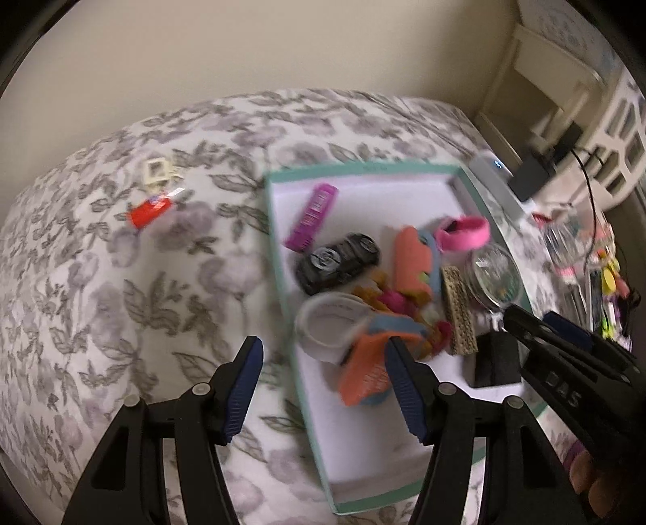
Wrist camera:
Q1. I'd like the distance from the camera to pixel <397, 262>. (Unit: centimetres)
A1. 20.2

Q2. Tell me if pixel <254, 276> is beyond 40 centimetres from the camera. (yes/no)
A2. no

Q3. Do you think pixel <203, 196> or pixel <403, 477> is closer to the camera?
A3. pixel <403, 477>

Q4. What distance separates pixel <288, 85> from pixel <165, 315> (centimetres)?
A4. 41.9

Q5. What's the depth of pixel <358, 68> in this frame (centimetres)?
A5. 33.0

